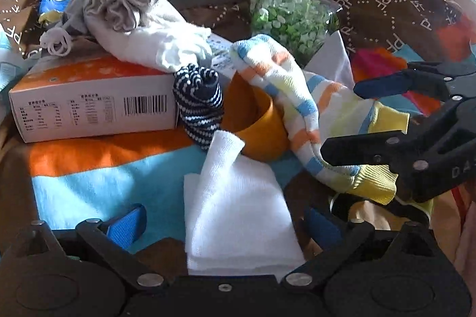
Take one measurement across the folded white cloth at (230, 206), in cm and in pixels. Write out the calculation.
True size ≈ 6.0 cm
Opposite edges: (184, 208), (286, 204)
Size in the image = √((286 − 184)² + (208 − 204)²) = 102 px
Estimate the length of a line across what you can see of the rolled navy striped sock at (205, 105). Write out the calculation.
True size ≈ 3.1 cm
Opposite edges: (178, 112), (223, 102)
Size in the image = √((223 − 178)² + (112 − 102)²) = 46 px
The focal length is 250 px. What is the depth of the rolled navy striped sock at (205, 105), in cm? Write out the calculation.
Depth = focal length × true size ÷ size in the image = 250 × 3.1 ÷ 46 = 16.8 cm
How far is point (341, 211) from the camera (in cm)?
16.6
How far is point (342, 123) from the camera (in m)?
0.198
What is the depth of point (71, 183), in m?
0.134
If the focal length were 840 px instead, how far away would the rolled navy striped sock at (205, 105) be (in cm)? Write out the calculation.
Depth = focal length × true size ÷ size in the image = 840 × 3.1 ÷ 46 = 56.6 cm
